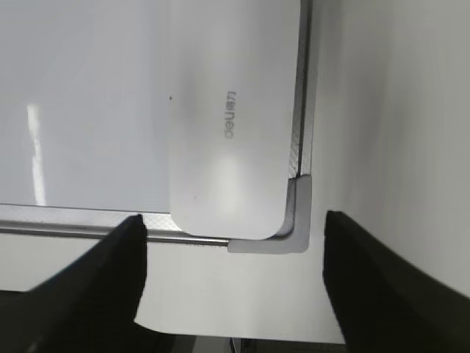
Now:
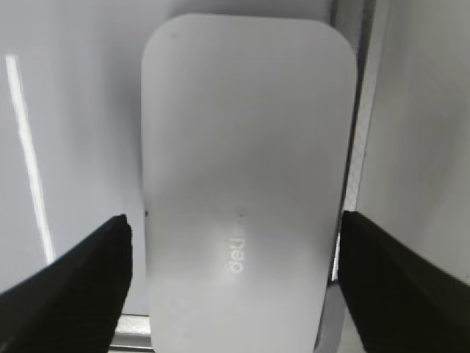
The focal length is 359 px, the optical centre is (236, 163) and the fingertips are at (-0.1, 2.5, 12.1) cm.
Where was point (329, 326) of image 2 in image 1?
[300, 211]
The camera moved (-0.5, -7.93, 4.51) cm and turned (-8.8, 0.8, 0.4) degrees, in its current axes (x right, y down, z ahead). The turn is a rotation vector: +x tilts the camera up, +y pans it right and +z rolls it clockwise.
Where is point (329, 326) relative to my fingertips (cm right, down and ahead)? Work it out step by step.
Same point in image 1: (300, 211)
Lens distortion: small
With the camera's turn undone = (300, 211) rotated by (8.8, -0.8, -0.4) degrees = (294, 155)
Parallax in y = 155 - 326 = -171 px
Pixels from centre = 155 - 163 = -8 px
Depth = (focal length * move down - pixels from centre * move ahead) / parallax = (359 * (-7.93) - (-8) * 4.51) / (-171) = (-2846.87 - (-36.08)) / (-171) = -2810.79 / (-171) = 16.4 cm
Right of the camera = (x - centre x) * depth / focal length = (329 - 236) * 16.4 / 359 = 4.2 cm
Down from the camera = (y - centre y) * depth / focal length = (326 - 163) * 16.4 / 359 = 7.4 cm
Offset = (right, down, depth) - fingertips = (4.2, 7.4, 16.4) - (-0.1, 2.5, 12.1) = (4.3, 4.9, 4.3) cm
Between the fingers? no
